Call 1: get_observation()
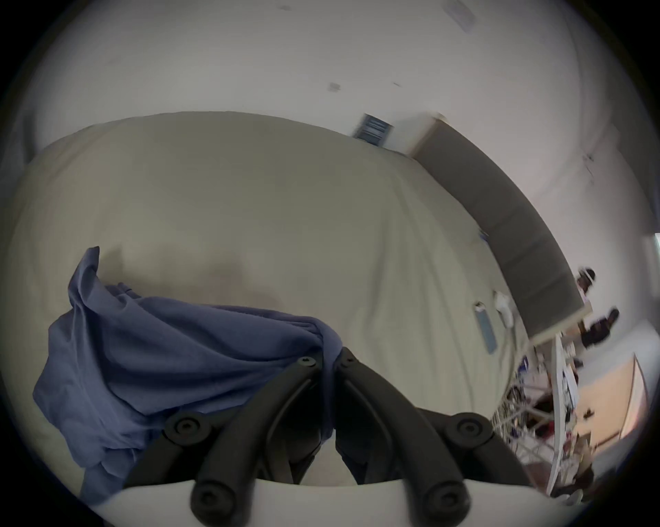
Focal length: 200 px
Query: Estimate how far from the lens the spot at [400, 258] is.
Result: about 14.6 in
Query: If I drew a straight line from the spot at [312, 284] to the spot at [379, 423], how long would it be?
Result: about 8.3 in
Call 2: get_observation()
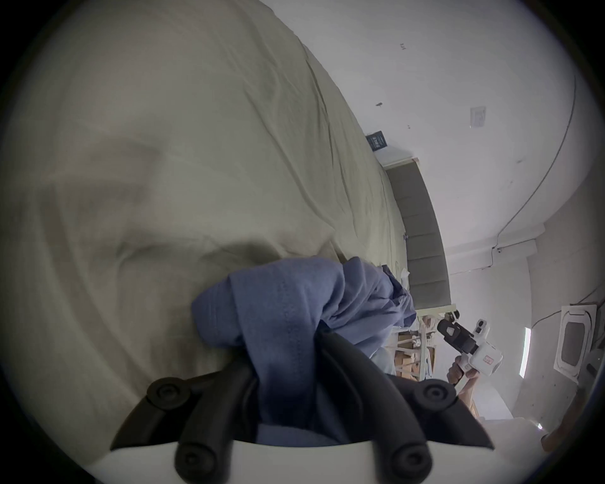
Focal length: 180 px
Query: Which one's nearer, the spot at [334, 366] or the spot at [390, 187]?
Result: the spot at [334, 366]
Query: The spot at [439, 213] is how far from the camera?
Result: about 68.7 in
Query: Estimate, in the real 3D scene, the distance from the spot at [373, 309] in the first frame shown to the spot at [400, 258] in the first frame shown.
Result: about 5.6 in
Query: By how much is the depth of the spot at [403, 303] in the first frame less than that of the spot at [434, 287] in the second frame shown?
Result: 23.3 in
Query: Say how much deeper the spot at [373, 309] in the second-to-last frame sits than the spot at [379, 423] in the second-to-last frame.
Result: about 9.0 in
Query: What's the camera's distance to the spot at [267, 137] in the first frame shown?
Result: about 16.6 in
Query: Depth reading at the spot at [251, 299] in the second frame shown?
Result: about 2.9 in
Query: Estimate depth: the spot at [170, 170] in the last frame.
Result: about 2.8 in
